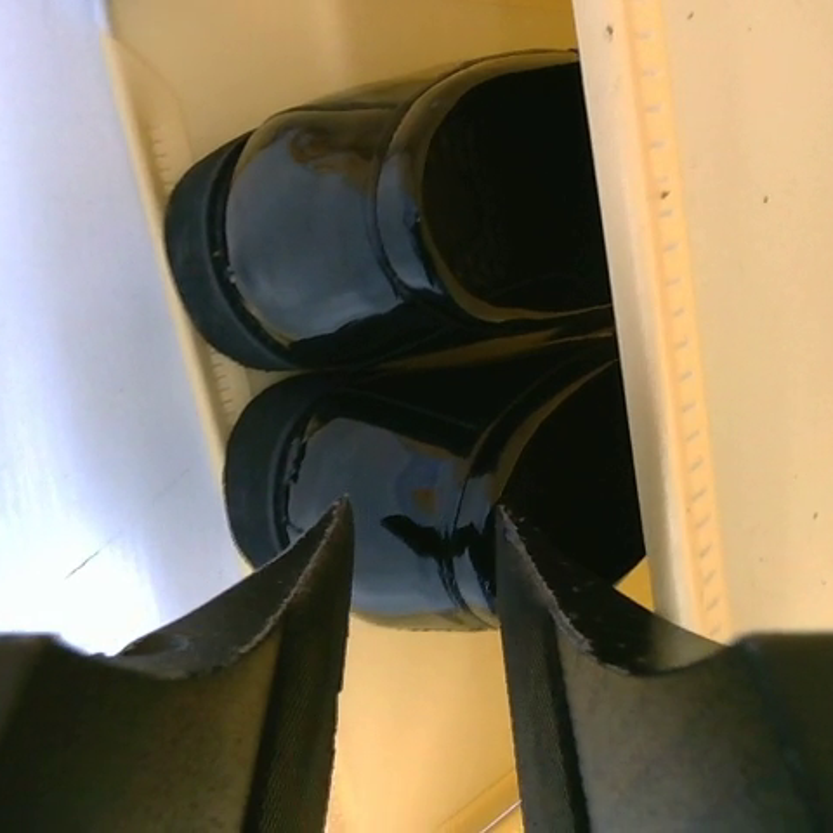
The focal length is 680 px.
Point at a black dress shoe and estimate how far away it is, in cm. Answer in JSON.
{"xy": [403, 217], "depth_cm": 13.1}
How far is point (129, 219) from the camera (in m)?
0.20
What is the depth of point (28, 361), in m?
0.18
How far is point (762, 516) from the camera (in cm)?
10.8
